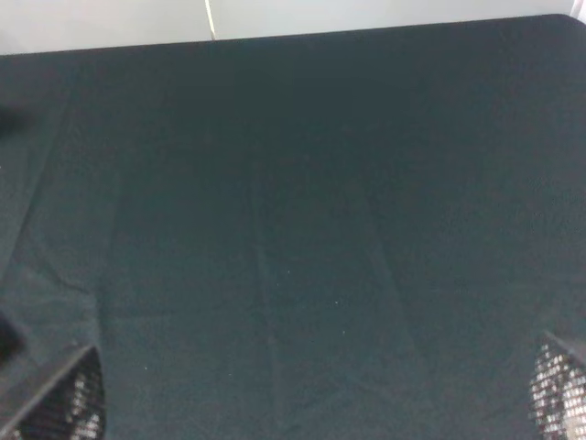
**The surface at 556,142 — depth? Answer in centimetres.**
That's 49.6 cm.

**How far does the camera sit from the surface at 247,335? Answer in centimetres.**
38.9 cm, roughly.

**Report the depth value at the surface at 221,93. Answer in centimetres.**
I'd say 57.8 cm.

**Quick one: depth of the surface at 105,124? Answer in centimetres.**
About 55.5 cm.

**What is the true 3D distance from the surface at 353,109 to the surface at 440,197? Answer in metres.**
approx 0.138 m

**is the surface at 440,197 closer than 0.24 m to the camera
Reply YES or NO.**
NO

